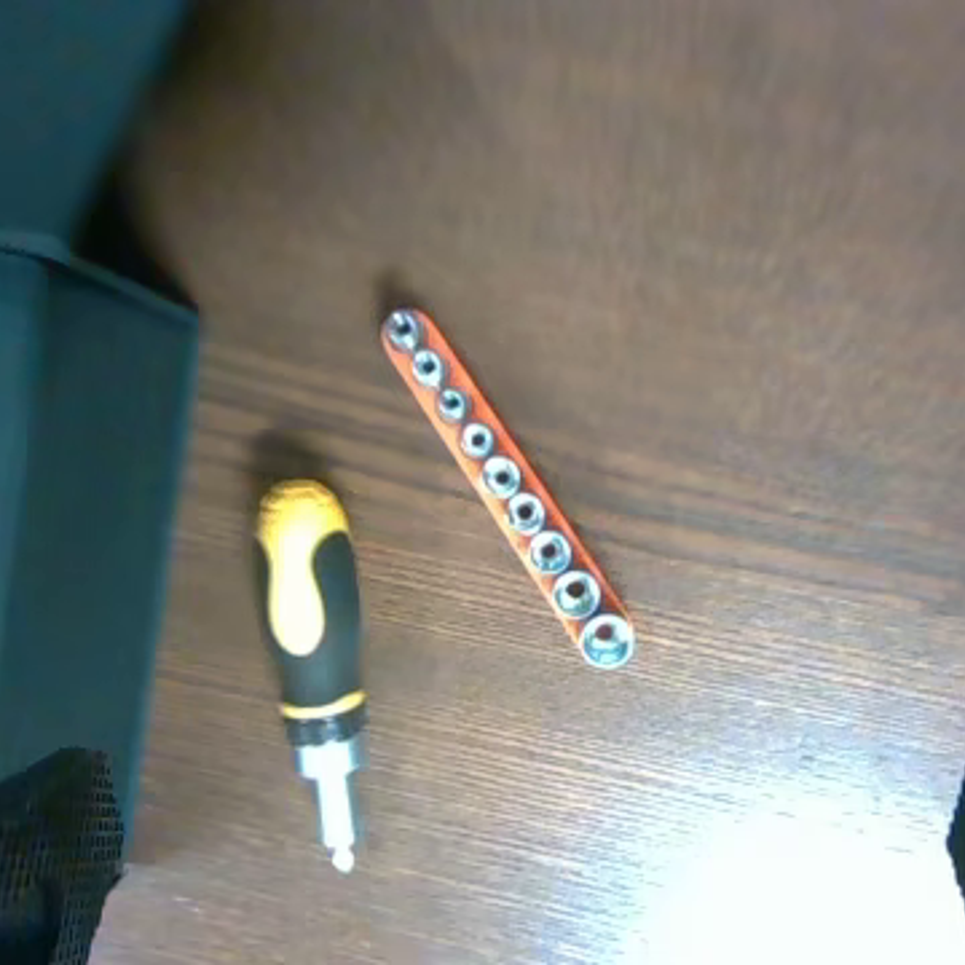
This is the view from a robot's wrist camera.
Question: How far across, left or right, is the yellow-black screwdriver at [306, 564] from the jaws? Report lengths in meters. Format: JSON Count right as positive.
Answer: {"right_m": -0.064}

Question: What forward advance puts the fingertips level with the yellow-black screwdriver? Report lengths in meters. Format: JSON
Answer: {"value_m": 0.138}

